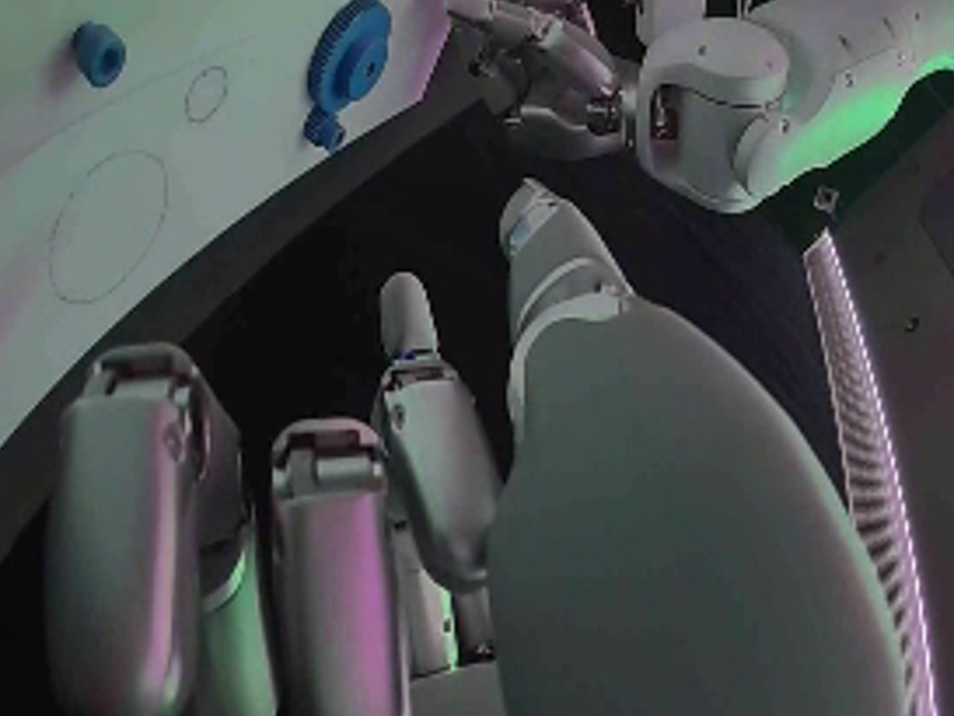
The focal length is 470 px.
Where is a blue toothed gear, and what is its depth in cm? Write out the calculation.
Position in the image: (354, 50)
Opposite edges: (324, 108), (377, 2)
Apparent size = √((377 − 324)² + (108 − 2)²) = 119 px
Real size ≈ 5.7 cm
Distance = focal length × real size ÷ apparent size = 470 × 5.7 ÷ 119 = 22.5 cm
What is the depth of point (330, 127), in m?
0.253
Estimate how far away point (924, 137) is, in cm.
194.1
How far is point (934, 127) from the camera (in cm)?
188.7
